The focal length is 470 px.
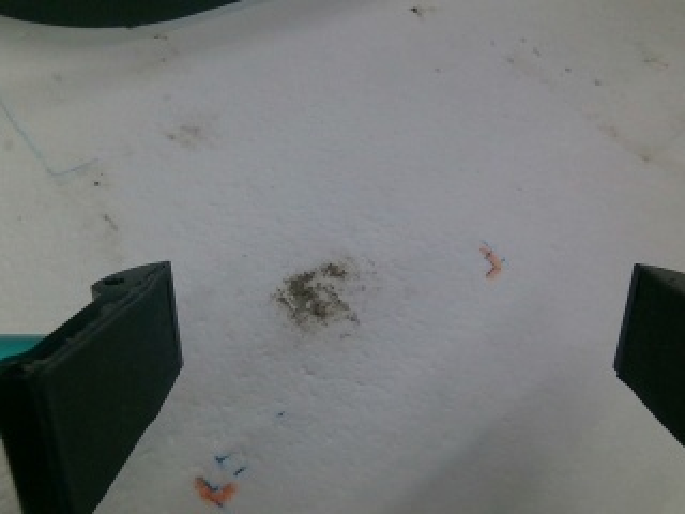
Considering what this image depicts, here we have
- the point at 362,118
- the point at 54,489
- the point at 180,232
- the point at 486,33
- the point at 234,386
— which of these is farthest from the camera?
the point at 486,33

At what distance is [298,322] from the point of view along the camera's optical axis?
128 mm

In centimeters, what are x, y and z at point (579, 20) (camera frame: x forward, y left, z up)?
(23.3, -12.1, 12.1)

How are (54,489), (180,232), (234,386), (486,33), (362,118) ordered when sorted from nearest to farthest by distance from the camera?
1. (54,489)
2. (234,386)
3. (180,232)
4. (362,118)
5. (486,33)

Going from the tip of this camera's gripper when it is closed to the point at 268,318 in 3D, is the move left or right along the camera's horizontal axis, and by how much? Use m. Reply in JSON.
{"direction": "left", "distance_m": 0.032}

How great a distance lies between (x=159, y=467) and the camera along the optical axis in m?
0.105

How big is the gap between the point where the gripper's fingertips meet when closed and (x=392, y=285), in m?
0.025

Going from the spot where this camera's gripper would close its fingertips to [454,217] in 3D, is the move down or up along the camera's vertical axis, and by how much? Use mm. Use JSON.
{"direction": "up", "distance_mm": 21}

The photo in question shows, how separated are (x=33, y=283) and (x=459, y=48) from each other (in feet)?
0.613

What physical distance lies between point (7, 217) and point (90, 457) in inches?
3.98

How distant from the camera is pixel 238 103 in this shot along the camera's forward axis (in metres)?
0.171

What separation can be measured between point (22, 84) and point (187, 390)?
128 millimetres

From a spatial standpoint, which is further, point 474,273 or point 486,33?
point 486,33

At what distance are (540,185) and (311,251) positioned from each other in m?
0.089

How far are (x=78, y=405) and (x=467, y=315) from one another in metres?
0.103

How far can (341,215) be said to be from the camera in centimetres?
14.9

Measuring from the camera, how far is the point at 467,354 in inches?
5.07

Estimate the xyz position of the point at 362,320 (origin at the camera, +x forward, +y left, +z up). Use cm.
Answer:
(13.1, -0.6, -1.8)

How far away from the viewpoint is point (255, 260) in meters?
0.137

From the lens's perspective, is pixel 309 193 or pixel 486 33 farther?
pixel 486 33

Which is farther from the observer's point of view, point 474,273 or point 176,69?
point 176,69

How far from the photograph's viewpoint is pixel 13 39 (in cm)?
17.4

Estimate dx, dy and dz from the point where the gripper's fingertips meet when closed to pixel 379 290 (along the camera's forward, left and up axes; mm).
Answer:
(23, 1, -2)

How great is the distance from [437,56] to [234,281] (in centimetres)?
13.7

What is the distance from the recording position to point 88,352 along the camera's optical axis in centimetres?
6.5

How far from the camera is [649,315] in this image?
3.44 inches

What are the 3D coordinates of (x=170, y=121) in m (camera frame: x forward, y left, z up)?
(0.162, 0.060, 0.047)
